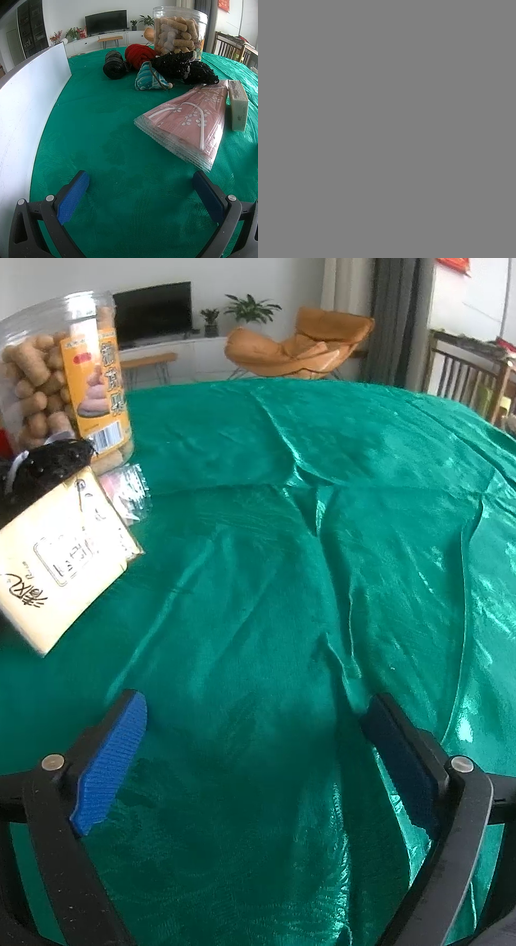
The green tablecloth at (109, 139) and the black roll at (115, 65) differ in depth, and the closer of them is the green tablecloth.
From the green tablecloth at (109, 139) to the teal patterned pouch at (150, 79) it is one hundred one millimetres.
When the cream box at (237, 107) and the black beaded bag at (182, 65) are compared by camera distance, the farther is the black beaded bag.
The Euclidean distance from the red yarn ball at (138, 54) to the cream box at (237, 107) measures one hundred eighty-three millimetres.
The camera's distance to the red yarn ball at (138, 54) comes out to one hundred ninety-four millimetres.
